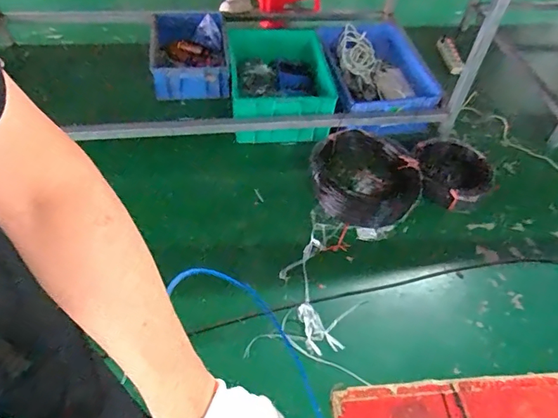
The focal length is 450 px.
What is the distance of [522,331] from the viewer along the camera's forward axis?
1346 millimetres

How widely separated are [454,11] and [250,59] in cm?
115.4

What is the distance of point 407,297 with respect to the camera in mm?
1434

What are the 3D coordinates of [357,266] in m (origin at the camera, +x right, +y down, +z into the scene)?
(0.263, 0.191, 1.500)

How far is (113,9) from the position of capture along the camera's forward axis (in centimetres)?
230.5

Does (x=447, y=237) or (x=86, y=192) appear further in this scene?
(x=447, y=237)

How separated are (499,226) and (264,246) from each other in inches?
33.39

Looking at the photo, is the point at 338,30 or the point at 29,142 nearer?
the point at 29,142

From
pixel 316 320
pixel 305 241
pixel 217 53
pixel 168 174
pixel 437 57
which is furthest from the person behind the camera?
pixel 437 57

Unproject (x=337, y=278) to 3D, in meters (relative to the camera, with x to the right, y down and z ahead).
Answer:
(0.189, 0.226, 1.462)

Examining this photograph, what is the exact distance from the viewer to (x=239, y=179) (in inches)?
68.24

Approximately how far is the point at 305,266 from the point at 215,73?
0.988 metres

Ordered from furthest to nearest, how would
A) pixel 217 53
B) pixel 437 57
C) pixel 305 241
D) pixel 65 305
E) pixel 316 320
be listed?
pixel 437 57 → pixel 217 53 → pixel 305 241 → pixel 316 320 → pixel 65 305

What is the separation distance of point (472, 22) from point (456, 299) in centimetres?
164.3

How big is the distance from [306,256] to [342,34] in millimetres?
1223

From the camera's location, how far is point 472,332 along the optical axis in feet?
4.448

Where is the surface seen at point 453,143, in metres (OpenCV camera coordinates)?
(0.684, -0.257, 1.761)

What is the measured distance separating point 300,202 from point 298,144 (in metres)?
0.295

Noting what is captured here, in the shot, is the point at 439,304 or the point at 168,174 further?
the point at 168,174

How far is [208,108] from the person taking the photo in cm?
205.4

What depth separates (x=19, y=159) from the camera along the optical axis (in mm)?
327

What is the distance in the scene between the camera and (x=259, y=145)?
1842 mm

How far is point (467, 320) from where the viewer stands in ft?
4.539
